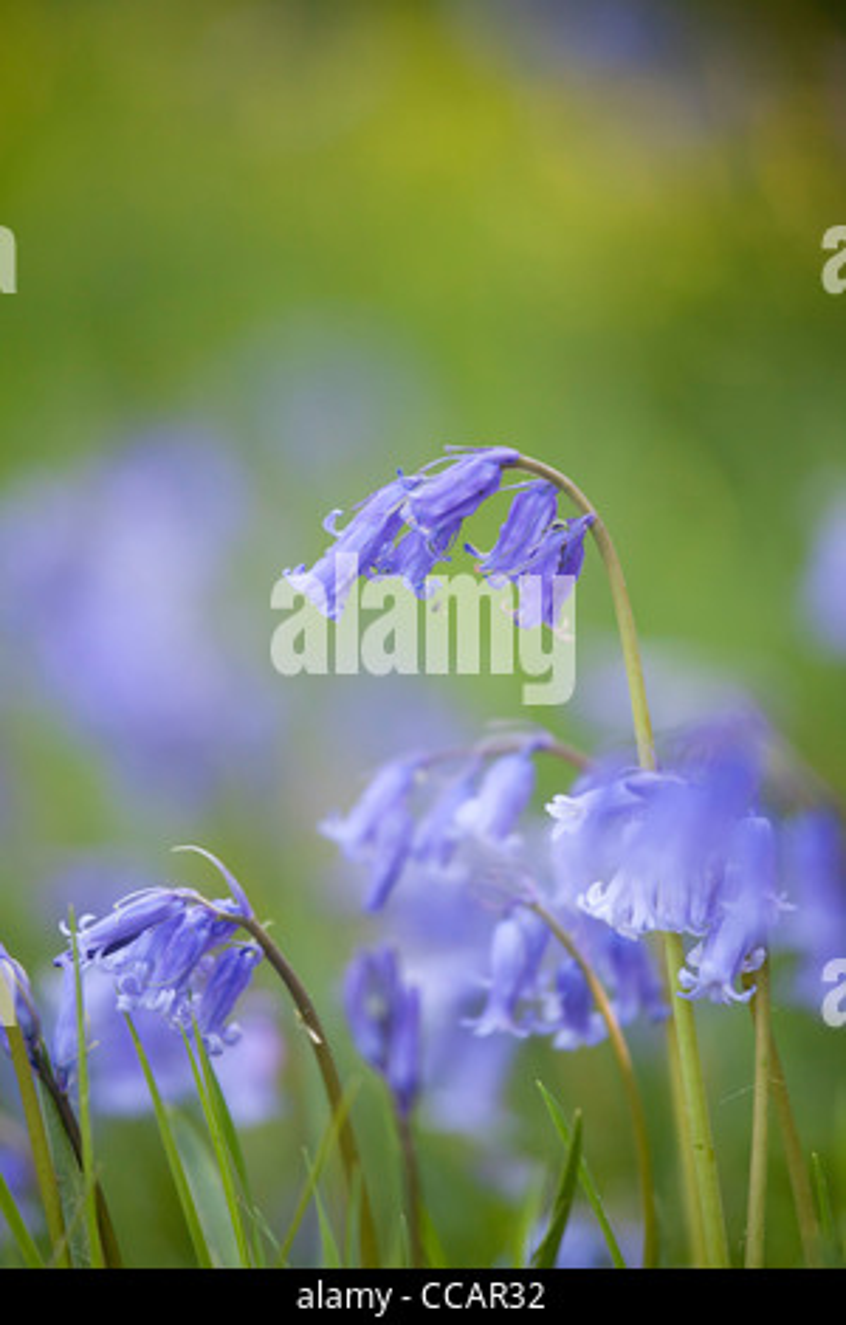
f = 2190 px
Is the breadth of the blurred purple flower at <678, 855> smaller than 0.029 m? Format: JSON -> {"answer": false}
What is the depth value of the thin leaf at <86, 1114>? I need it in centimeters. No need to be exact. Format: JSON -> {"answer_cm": 42}
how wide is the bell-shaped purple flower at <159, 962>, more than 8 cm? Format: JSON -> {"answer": false}
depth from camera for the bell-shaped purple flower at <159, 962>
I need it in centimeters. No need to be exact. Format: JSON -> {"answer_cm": 43}
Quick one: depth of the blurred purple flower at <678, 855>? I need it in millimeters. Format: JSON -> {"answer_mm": 419}
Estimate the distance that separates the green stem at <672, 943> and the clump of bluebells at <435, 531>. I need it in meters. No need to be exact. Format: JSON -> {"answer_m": 0.09}
